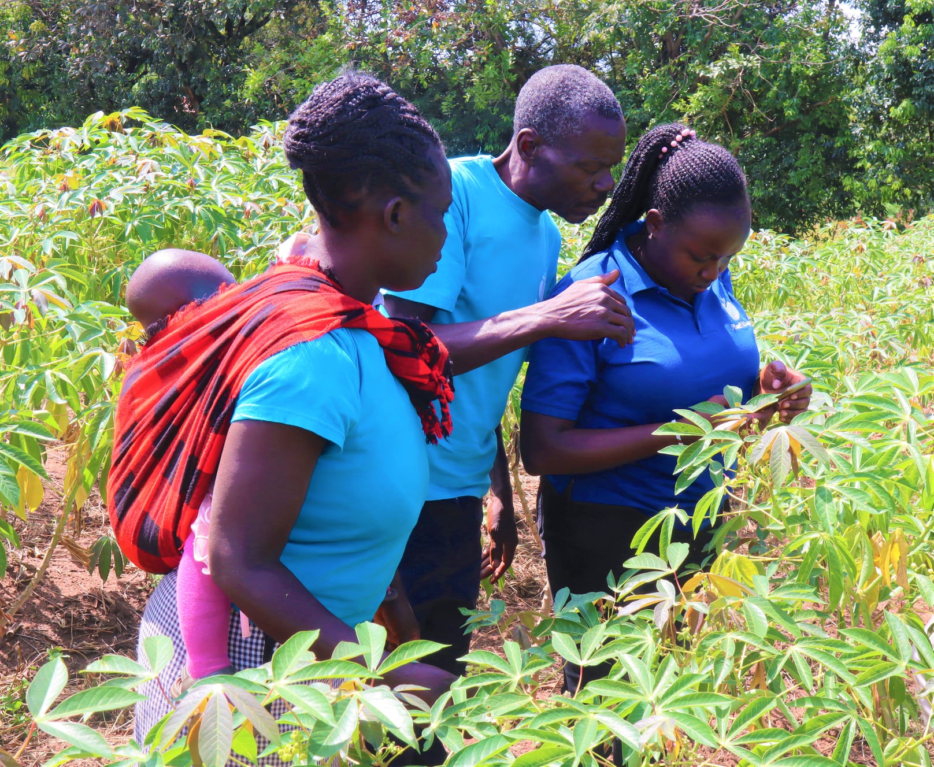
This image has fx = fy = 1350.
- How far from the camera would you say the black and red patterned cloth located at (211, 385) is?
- 1.6 meters
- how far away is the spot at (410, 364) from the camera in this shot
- 1.7 meters
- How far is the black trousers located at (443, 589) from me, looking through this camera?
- 2.3 meters
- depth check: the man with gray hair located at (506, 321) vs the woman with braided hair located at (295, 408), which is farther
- the man with gray hair
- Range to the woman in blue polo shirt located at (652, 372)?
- 2.2 meters
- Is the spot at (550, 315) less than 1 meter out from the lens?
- no
